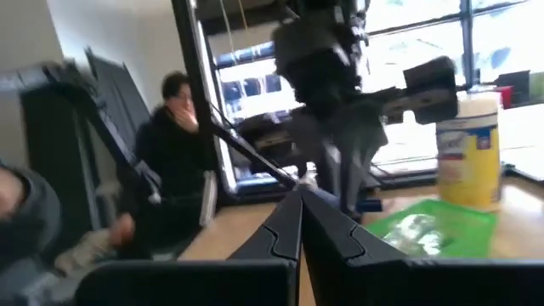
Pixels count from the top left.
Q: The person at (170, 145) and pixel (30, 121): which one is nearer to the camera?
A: The person at (170, 145) is closer.
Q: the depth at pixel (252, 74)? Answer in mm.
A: Maybe 3541 mm.
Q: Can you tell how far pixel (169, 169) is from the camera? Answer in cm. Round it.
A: I'd say 152 cm.
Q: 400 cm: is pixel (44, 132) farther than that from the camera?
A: nope
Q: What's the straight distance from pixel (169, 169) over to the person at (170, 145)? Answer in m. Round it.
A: That's roughly 0.13 m.
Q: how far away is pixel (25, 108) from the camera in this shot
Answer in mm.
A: It's about 2389 mm away.
